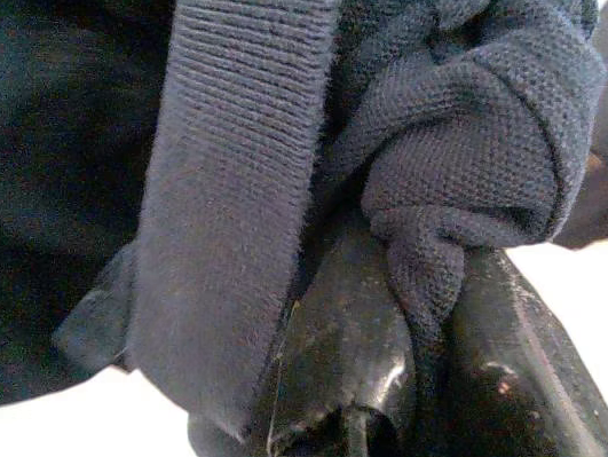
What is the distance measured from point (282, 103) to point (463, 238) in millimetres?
32

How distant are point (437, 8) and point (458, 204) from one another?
0.101 ft

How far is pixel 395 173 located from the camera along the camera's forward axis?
66 mm

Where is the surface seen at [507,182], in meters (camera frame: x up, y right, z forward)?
(0.006, 0.028, 0.061)

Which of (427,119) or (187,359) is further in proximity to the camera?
(187,359)

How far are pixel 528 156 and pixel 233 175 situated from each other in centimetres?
4.5

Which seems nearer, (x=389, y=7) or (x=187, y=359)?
(x=389, y=7)

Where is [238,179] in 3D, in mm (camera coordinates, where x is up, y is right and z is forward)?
(8, -11, 76)

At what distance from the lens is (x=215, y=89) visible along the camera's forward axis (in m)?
0.073

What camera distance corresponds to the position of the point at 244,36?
6.8cm

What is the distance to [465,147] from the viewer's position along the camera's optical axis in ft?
0.205

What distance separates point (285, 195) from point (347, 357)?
1.09 inches

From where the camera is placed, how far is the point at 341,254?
0.220 feet

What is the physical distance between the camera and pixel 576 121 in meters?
0.061

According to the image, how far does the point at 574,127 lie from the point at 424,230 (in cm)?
2.5

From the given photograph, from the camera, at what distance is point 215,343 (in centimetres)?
8.7

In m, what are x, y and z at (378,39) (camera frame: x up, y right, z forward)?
(0.030, 0.012, 0.071)

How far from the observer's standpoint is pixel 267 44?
0.067m

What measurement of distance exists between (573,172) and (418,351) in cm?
3.2

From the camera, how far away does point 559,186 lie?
62 millimetres
